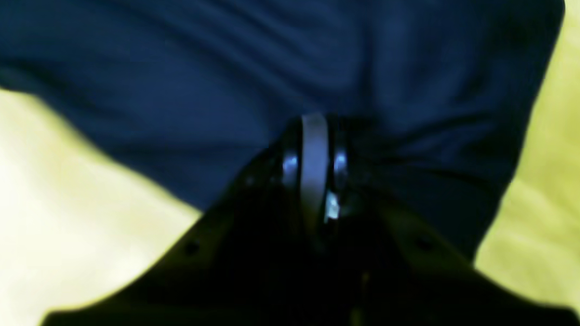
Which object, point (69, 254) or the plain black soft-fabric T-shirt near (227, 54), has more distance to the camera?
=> Farther: the plain black soft-fabric T-shirt near (227, 54)
